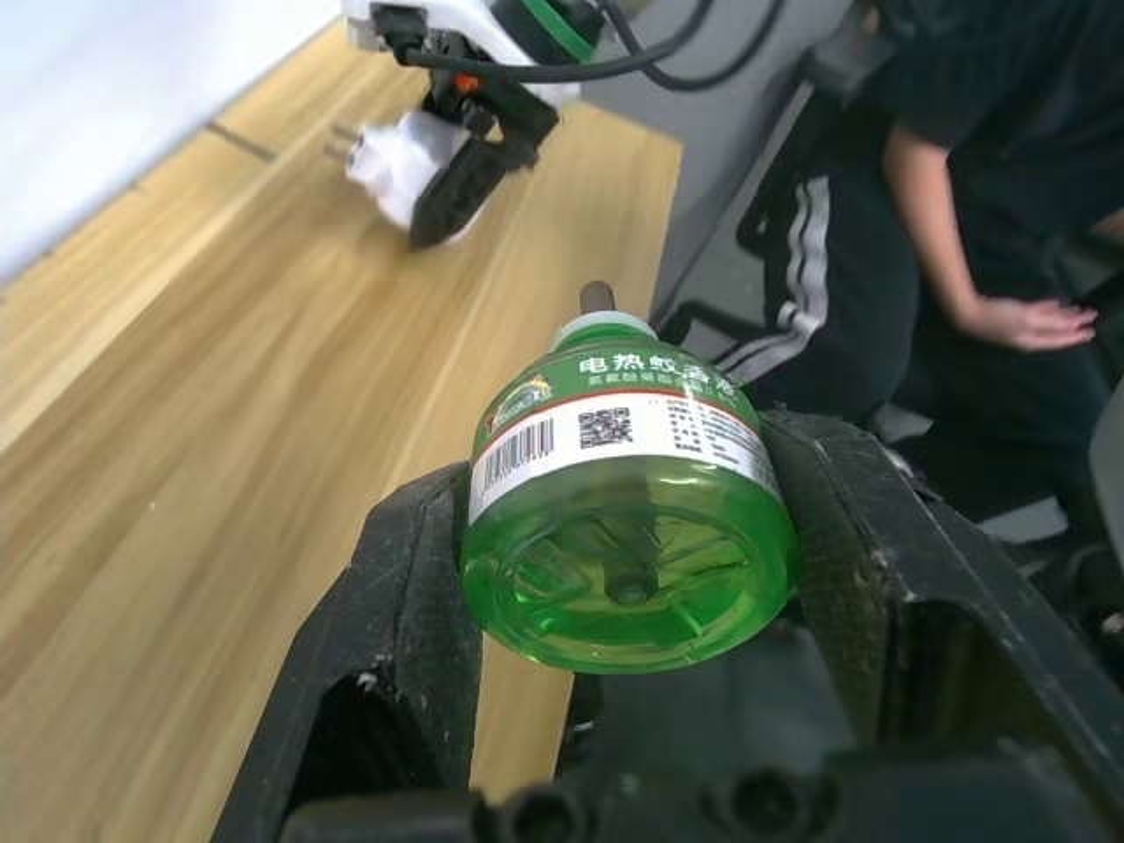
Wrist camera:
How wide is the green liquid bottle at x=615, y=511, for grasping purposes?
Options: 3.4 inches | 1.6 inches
1.6 inches

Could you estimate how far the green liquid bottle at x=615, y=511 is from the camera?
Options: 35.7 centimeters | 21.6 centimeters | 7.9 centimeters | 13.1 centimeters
7.9 centimeters

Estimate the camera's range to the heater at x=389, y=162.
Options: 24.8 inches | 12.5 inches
12.5 inches

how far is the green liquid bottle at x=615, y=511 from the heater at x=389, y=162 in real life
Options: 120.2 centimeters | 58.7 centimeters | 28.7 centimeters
28.7 centimeters

